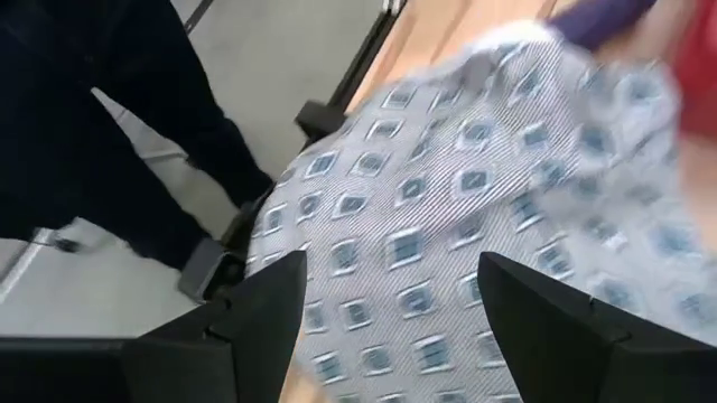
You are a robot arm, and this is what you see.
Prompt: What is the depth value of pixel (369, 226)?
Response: Around 169 mm.

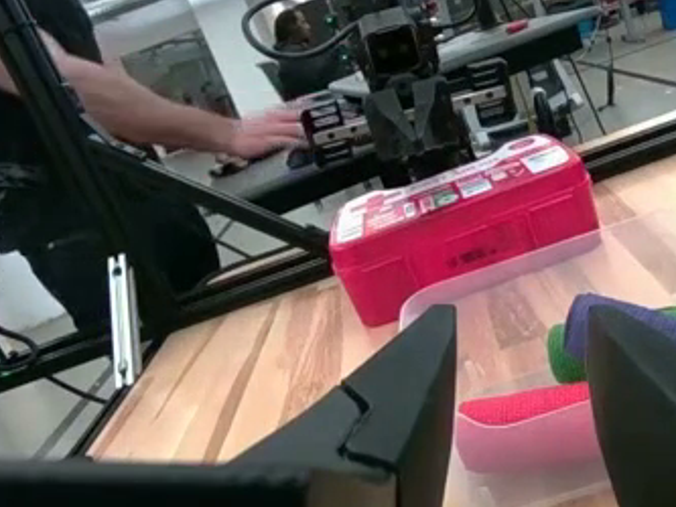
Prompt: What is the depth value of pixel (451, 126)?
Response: Around 578 mm.

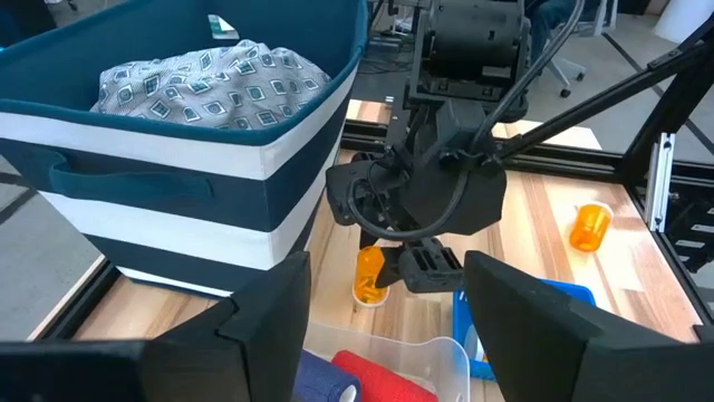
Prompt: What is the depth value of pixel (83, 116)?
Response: Around 249 mm.

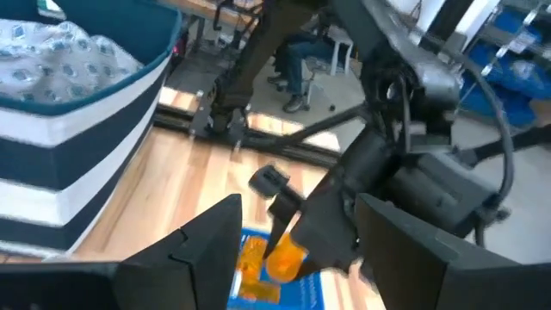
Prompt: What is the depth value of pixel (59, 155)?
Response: Around 248 mm.

